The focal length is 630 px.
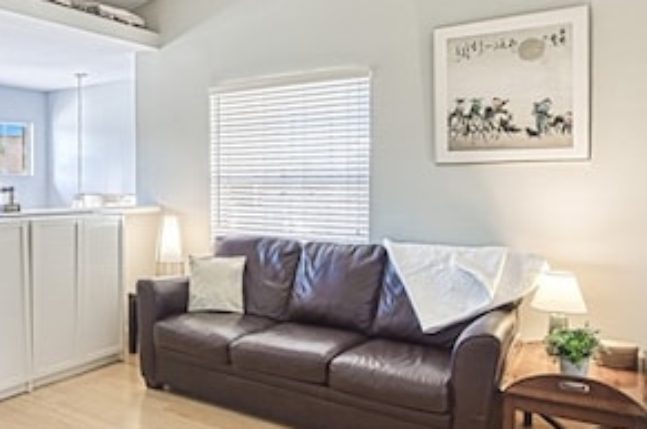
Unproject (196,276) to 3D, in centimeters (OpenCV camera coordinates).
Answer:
(-83, 40, 402)

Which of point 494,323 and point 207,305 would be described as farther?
point 207,305

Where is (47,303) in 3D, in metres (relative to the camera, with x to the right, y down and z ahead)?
(-1.75, 0.56, 3.82)

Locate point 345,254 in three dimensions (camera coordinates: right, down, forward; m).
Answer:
(0.11, 0.24, 3.88)

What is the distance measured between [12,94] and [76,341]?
411 centimetres

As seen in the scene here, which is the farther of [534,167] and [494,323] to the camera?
[534,167]

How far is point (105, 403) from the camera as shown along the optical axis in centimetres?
358

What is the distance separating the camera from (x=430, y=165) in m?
3.97

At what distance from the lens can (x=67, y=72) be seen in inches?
226

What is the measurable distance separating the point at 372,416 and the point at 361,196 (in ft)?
5.13

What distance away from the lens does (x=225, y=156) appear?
4726 millimetres

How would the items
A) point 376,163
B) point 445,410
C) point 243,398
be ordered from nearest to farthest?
point 445,410 < point 243,398 < point 376,163

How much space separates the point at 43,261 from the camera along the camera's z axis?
12.4 feet

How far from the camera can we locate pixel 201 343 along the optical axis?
356 cm

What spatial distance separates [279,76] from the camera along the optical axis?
4417 mm

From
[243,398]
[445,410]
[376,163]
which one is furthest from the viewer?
[376,163]

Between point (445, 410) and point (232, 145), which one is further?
point (232, 145)

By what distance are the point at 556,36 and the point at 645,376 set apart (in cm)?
175

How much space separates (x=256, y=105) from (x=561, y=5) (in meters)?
2.04

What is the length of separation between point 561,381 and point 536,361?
351 mm

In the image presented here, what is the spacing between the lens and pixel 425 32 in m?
3.93

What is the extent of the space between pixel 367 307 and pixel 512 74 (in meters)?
1.53

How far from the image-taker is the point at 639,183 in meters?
3.51
